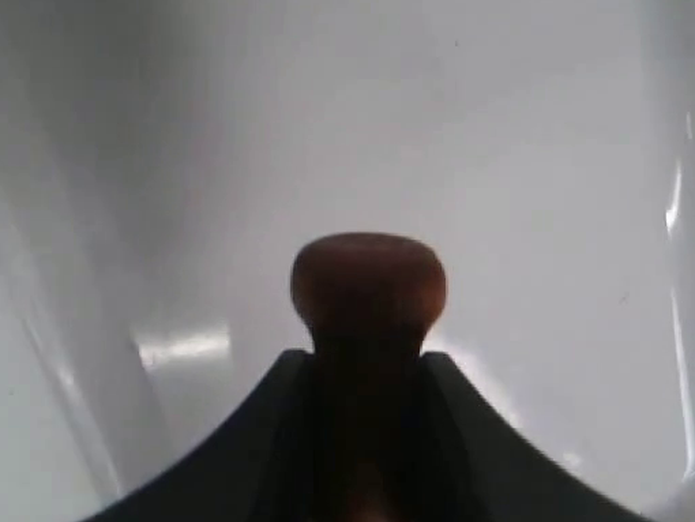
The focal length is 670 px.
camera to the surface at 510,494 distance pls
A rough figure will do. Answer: Depth: 7 centimeters.
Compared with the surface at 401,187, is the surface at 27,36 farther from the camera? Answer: No
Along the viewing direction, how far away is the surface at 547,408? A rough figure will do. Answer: Its depth is about 23 centimeters.
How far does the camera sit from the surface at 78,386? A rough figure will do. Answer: I'd estimate 18 centimeters.
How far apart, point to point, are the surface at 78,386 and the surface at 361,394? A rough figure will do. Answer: ~11 centimeters
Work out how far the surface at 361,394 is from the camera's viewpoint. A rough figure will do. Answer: I'd say 10 centimeters.
